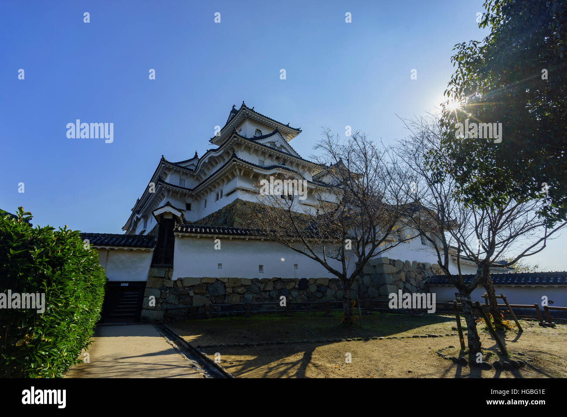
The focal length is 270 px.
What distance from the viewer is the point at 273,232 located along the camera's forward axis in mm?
13641

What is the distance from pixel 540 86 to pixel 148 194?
3372cm

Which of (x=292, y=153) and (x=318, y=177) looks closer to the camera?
(x=318, y=177)

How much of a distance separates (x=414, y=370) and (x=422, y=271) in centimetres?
1682

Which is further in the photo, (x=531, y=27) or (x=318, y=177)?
(x=318, y=177)

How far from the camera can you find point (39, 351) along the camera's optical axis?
11.3 feet

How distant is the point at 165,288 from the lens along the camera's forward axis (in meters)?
14.0

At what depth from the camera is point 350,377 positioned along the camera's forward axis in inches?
204

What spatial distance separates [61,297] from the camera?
12.4 feet

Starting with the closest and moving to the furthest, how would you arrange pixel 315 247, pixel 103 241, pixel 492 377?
pixel 492 377 < pixel 103 241 < pixel 315 247

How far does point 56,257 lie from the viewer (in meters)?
3.81

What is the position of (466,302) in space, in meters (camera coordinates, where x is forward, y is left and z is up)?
(7.10, -4.85, -2.47)

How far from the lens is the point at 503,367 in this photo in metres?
5.78

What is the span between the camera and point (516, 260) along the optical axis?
763 cm

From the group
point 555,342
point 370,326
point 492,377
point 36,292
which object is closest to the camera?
point 36,292

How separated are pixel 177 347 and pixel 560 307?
17.2m

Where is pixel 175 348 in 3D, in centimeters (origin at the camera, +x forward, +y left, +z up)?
(788, 315, -410)

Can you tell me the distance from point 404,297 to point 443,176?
40.6ft

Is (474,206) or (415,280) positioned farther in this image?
(415,280)

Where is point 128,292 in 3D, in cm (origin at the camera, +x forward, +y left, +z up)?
(1380, 795, -429)

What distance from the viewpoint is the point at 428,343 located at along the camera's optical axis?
27.8 ft

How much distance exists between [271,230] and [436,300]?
48.1 feet

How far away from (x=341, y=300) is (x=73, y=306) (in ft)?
51.2
